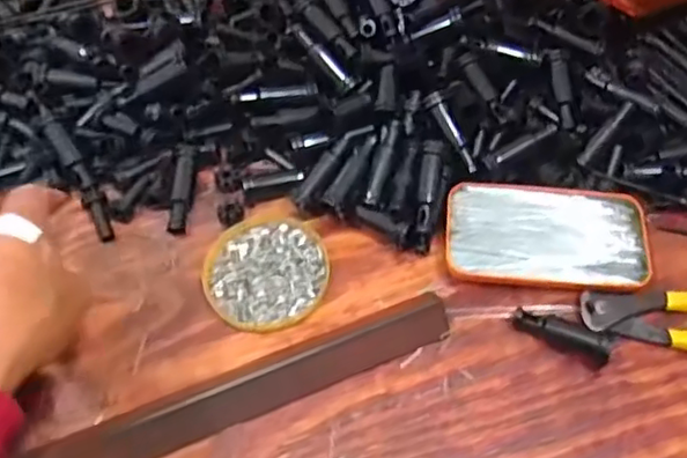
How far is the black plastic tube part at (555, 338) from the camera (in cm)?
45.9
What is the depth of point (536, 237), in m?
0.49
